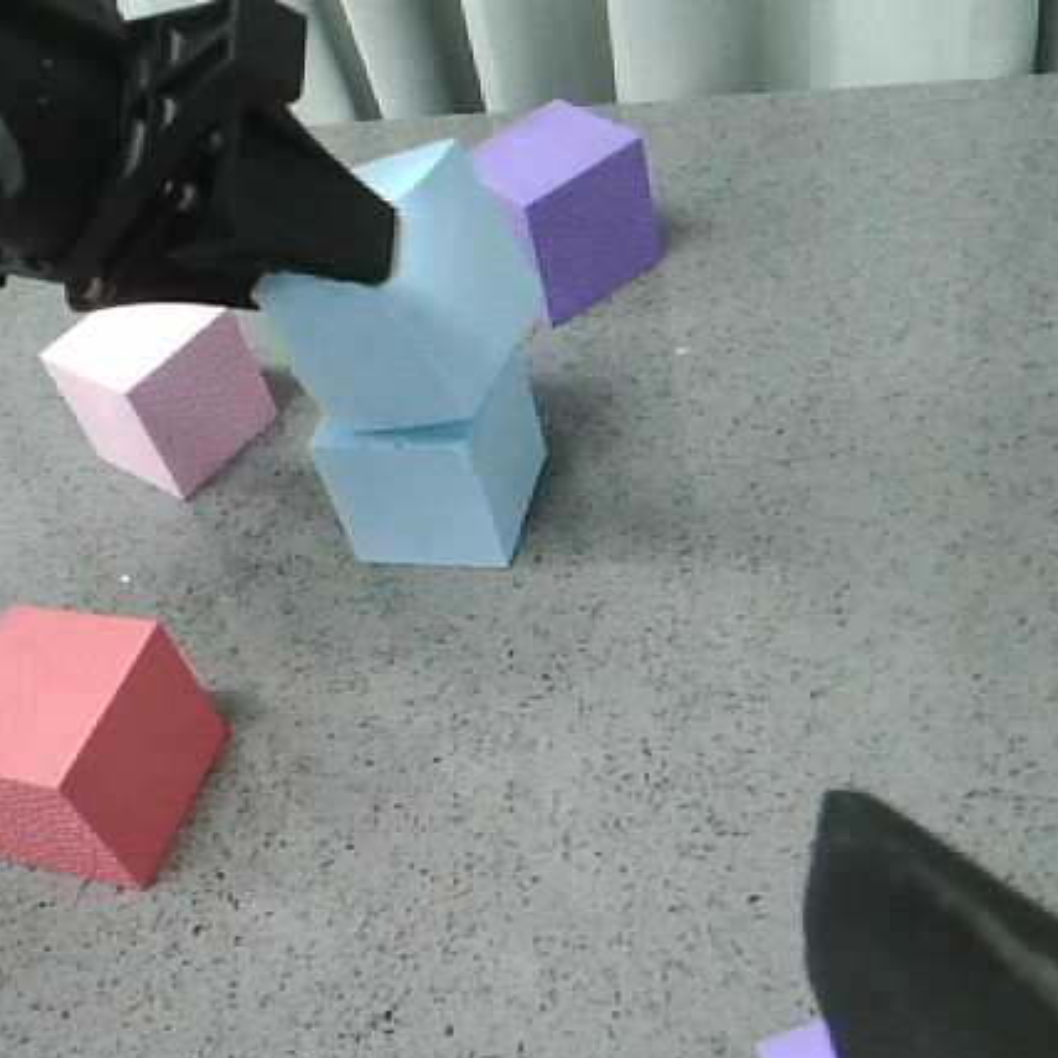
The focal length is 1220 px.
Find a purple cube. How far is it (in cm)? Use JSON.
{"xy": [568, 179], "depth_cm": 48.5}
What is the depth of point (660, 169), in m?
0.583
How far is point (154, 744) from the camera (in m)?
0.380
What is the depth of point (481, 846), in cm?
36.1
